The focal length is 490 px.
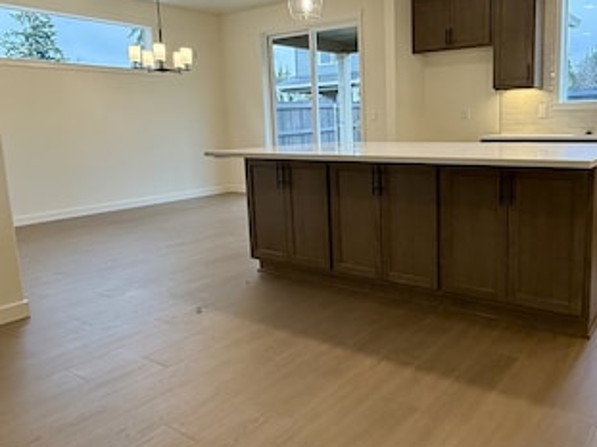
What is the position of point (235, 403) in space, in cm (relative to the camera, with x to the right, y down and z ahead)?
(-22, 71, 211)

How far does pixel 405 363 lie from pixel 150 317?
1.59m

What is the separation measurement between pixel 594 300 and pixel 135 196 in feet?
20.5

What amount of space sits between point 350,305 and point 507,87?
10.5 ft

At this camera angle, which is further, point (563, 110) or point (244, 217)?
point (244, 217)

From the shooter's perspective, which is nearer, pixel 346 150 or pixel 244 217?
pixel 346 150

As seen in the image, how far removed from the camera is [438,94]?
556 centimetres

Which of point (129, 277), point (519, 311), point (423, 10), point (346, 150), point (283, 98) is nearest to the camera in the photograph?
point (519, 311)

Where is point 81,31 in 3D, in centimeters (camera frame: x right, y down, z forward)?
(-254, -240, 661)

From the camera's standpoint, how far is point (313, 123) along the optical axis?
23.6 ft

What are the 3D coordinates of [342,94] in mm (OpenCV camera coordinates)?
(684, -1814, 6786)

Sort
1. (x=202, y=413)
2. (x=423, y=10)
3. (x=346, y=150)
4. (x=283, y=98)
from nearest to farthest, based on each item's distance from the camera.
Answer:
(x=202, y=413)
(x=346, y=150)
(x=423, y=10)
(x=283, y=98)

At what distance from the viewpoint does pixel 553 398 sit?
1.83m

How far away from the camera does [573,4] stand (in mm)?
4454

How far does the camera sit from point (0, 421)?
2.21 meters

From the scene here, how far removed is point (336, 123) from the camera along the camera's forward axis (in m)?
6.98

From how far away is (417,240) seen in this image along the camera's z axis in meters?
2.83

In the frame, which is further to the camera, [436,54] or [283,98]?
[283,98]

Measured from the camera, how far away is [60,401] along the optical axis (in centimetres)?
230

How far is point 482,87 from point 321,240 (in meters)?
3.11

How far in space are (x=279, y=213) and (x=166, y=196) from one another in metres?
4.37

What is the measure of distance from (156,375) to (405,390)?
113 centimetres

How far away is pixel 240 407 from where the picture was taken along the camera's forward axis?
6.80 ft
